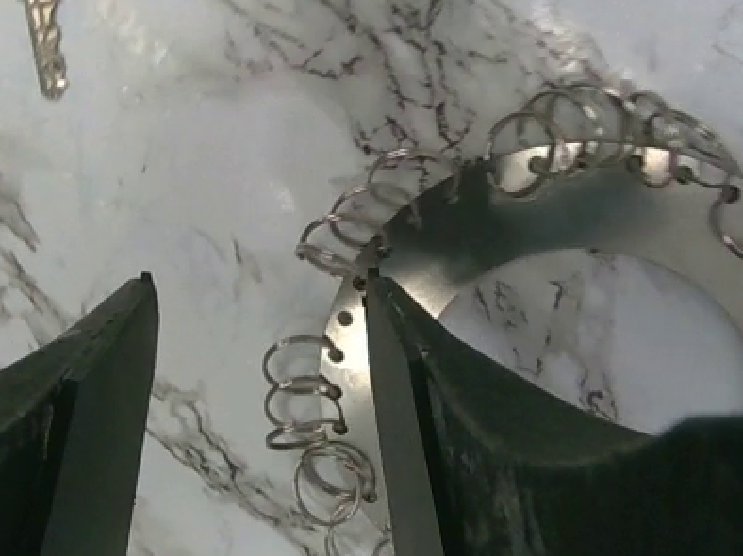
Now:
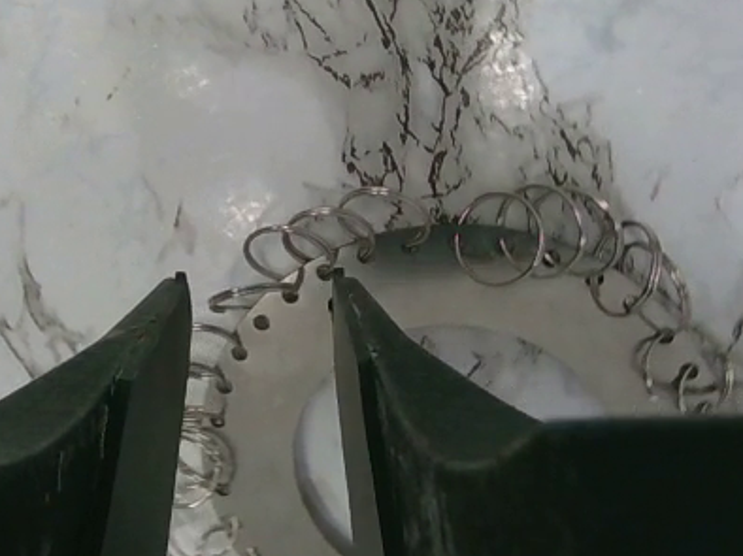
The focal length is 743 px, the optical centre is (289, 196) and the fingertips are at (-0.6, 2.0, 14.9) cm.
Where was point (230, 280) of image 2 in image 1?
[303, 291]
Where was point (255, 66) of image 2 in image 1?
[251, 94]
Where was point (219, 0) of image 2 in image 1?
[201, 51]
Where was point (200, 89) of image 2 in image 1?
[213, 132]
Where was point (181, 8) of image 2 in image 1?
[174, 70]
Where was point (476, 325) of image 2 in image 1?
[543, 252]
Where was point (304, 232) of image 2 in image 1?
[350, 216]
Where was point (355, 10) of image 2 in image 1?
[314, 11]
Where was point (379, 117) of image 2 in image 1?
[373, 95]
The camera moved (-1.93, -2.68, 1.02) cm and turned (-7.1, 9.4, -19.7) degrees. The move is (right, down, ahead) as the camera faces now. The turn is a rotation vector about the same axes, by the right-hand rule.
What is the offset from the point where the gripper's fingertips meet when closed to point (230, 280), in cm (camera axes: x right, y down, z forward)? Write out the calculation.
Same point in image 1: (303, 291)
Lens distortion: small
With the camera's turn undone = (303, 291) rotated by (7.1, -9.4, 19.7) degrees = (166, 179)
Shift in y = 179 − 280 = -101 px
Pixels from centre = 179 − 196 = -17 px
Depth = (focal length × move down − pixels from centre × move ahead) / shift = (743 × (-2.68) − (-17) × 1.02) / (-101) = (-1991.24 − (-17.34)) / (-101) = -1973.9 / (-101) = 19.5 cm
Right of the camera = (x − centre x) × depth / focal length = (230 − 289) × 19.5 / 743 = -1.5 cm
Down from the camera = (y − centre y) × depth / focal length = (280 − 196) × 19.5 / 743 = 2.2 cm
From the fingertips = (right, down, depth) − fingertips = (-1.5, 2.2, 19.5) − (-0.6, 2.0, 14.9) = (-0.9, 0.2, 4.6) cm
Between the fingers? no
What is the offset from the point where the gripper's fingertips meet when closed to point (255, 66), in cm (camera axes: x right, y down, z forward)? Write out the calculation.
Same point in image 1: (251, 94)
Lens distortion: small
With the camera's turn undone = (251, 94) rotated by (7.1, -9.4, 19.7) degrees = (181, -32)
Shift in y = -32 − 66 = -98 px
Pixels from centre = -32 − 196 = -228 px
Depth = (focal length × move down − pixels from centre × move ahead) / shift = (743 × (-2.68) − (-228) × 1.02) / (-98) = (-1991.24 − (-232.56)) / (-98) = -1758.68 / (-98) = 17.9 cm
Right of the camera = (x − centre x) × depth / focal length = (255 − 289) × 17.9 / 743 = -0.8 cm
Down from the camera = (y − centre y) × depth / focal length = (66 − 196) × 17.9 / 743 = -3.1 cm
From the fingertips = (right, down, depth) − fingertips = (-0.8, -3.1, 17.9) − (-0.6, 2.0, 14.9) = (-0.2, -5.1, 3.0) cm
Between the fingers? no
